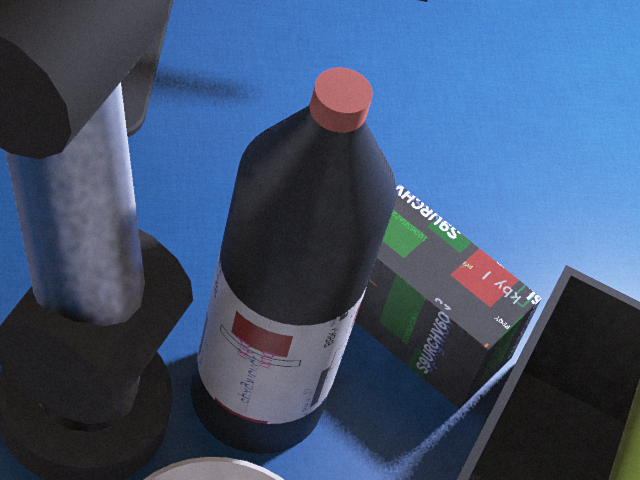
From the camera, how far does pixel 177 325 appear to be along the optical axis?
114.2 centimetres

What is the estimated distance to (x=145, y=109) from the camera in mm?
1232

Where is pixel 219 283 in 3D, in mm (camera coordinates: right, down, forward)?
(-58, 25, 996)

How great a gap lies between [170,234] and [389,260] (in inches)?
6.60

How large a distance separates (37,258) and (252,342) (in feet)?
0.473

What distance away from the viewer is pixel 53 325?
3.108 ft

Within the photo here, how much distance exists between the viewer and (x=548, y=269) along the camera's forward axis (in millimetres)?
1223

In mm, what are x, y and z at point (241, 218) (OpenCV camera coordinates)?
(-43, -12, 931)

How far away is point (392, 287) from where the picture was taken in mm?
1113

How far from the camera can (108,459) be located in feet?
3.410

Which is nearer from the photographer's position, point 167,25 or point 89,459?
point 89,459

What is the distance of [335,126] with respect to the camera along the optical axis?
873 millimetres

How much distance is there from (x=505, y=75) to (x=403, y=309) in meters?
0.282

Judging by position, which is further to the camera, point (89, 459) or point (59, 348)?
point (89, 459)

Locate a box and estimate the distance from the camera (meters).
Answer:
(443, 302), 1.096 meters

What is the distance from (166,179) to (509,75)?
0.292m

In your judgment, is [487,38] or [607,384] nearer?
[607,384]

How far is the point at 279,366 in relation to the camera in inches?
39.75
